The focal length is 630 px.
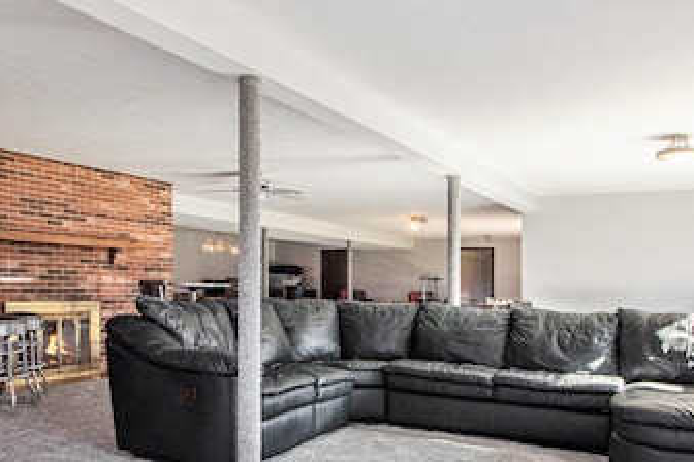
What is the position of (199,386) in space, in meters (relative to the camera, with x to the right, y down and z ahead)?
(-0.85, 0.90, 3.51)

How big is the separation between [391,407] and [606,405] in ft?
5.06

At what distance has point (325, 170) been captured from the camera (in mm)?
7196

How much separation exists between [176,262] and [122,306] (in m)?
5.98

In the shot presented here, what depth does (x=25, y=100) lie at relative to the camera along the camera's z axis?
4698mm

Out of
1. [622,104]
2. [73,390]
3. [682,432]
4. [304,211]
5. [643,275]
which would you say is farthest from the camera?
[304,211]

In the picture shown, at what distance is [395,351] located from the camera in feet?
17.4

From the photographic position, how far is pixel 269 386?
376 cm

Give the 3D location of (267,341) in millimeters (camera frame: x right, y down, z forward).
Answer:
(-610, 852, 4743)

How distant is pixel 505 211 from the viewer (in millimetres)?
10599

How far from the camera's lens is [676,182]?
812 cm

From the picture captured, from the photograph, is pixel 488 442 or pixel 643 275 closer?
pixel 488 442

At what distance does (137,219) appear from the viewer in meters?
7.74

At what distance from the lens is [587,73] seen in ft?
13.7

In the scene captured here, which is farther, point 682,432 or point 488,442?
point 488,442

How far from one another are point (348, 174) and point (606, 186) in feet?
11.6

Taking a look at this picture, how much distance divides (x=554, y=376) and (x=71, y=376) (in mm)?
4983

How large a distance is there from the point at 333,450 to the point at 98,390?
3.15m

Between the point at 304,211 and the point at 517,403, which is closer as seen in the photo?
the point at 517,403

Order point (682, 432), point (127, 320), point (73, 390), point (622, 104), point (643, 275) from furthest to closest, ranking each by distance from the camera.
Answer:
1. point (643, 275)
2. point (73, 390)
3. point (622, 104)
4. point (127, 320)
5. point (682, 432)

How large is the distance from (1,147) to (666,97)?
5.85 m

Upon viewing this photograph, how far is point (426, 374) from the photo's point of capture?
15.2ft

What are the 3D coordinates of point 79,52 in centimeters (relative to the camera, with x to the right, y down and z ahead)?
(-156, -102, 378)
